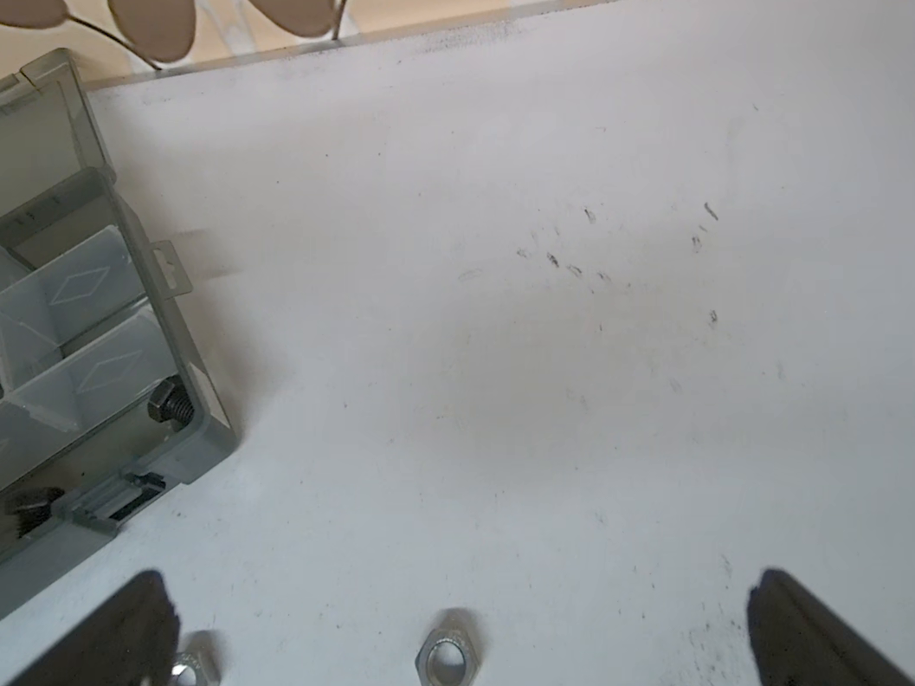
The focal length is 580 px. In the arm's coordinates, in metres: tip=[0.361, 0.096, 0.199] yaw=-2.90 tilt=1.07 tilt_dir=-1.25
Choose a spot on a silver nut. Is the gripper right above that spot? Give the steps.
Silver nut: pixel (444, 663)
Going straight down, the gripper lands at: (521, 666)
Error right in the image ≈ -0.034 m
Error up in the image ≈ 0.001 m
Image right, in the arm's axes = (cos(yaw), sin(yaw)) = (cos(-2.90), sin(-2.90)) = (-0.971, -0.239)
Image up, in the arm's axes = (-sin(yaw), cos(yaw)) = (0.239, -0.971)
Move = error right × image right + error up × image up = -0.034 × (-0.971, -0.239) + 0.001 × (0.239, -0.971) = (0.033, 0.007) m
New position = tip + move = (0.361, 0.096) + (0.033, 0.007) = (0.394, 0.103) m
Length of the move = √(0.033² + 0.007²) = 0.034 m
Lined up (within 0.02 m)? 0.034 ≥ 0.02, so no
